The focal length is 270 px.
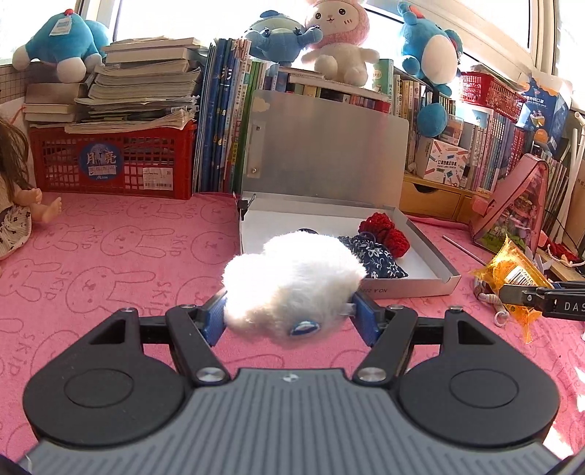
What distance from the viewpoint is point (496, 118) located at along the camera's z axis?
0.53 metres

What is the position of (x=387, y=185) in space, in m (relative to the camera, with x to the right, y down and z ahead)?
(0.189, -0.088, 0.518)

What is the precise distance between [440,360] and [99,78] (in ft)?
1.87

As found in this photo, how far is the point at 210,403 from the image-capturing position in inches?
1.91

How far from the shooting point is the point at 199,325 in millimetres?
100

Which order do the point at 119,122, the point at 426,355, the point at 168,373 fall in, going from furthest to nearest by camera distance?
the point at 119,122
the point at 426,355
the point at 168,373

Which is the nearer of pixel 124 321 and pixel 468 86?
pixel 124 321

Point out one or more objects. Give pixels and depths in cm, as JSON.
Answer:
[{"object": "pink rabbit-print cloth", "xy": [110, 263], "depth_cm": 27.9}, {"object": "white fluffy toy", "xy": [293, 285], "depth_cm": 12.6}, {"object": "red basket", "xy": [110, 161], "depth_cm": 41.8}, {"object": "open grey box", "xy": [413, 283], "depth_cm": 30.9}]

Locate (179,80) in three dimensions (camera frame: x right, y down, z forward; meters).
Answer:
(-0.187, -0.248, 0.379)

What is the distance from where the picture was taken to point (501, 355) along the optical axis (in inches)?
2.16

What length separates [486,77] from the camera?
48.5 cm

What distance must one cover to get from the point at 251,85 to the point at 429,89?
410mm

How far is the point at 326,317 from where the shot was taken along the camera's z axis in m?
0.12

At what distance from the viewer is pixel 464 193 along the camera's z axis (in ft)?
1.90

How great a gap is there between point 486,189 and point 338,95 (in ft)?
1.67

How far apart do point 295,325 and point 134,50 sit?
0.48m

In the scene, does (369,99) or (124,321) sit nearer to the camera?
(124,321)

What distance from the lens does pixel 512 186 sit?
0.46 m
